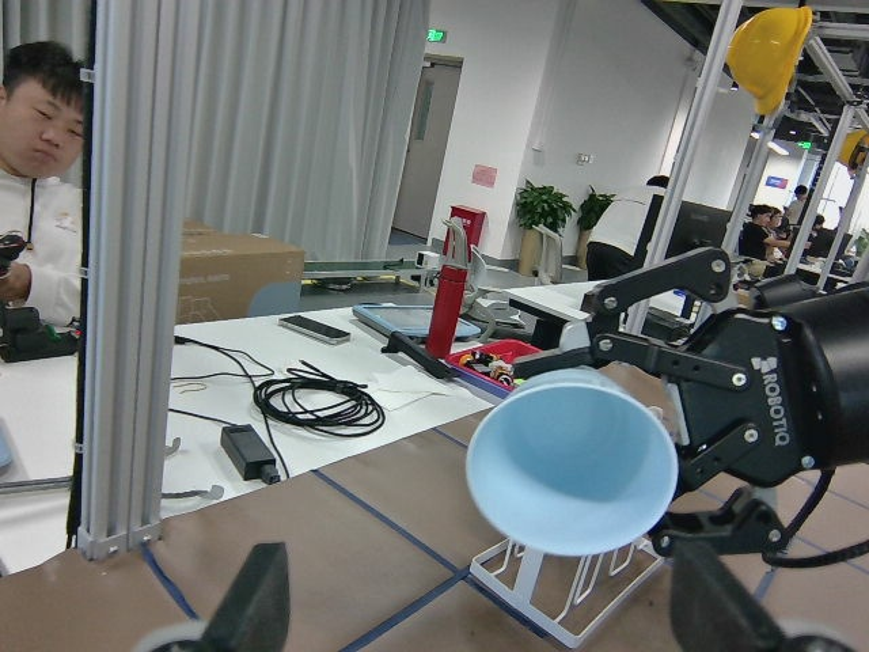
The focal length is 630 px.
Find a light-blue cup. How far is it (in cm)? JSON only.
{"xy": [572, 467], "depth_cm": 28.3}
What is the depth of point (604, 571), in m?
0.72
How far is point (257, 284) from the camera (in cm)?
326.4
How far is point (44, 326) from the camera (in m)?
1.11
